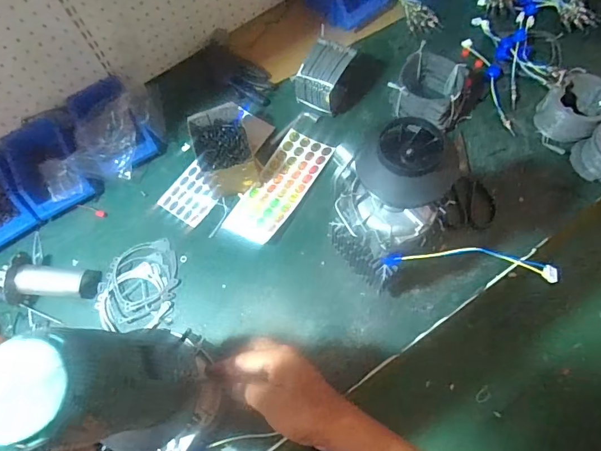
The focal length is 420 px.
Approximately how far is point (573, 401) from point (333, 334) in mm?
910

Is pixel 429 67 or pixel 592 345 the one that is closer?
pixel 429 67

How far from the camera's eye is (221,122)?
794 mm

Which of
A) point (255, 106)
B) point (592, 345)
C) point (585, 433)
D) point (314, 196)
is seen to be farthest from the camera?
point (592, 345)

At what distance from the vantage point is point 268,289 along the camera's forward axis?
0.737 meters

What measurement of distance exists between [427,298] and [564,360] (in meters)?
0.847

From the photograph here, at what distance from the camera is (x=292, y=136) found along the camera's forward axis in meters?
0.854

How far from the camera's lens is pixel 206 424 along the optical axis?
467mm

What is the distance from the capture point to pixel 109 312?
725mm

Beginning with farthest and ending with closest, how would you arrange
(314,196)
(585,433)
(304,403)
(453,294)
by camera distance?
(585,433) > (314,196) > (453,294) > (304,403)

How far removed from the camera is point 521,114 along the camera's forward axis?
32.59 inches

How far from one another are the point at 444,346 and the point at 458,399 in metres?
0.159

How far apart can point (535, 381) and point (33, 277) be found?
1321 mm

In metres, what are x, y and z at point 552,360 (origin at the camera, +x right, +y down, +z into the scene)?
(0.743, 0.399, 1.293)

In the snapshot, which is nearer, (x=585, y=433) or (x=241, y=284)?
(x=241, y=284)

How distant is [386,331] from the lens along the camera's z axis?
2.291 feet

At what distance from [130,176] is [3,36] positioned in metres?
0.308

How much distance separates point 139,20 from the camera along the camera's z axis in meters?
0.811

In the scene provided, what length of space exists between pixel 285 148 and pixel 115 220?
0.364 m

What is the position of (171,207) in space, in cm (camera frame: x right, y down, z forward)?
(-25.2, -3.5, 80.7)

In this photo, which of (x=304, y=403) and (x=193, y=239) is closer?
(x=304, y=403)

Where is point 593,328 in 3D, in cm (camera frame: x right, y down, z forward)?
(88.0, 31.0, 132.5)

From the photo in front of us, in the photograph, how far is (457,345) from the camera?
1.343 m
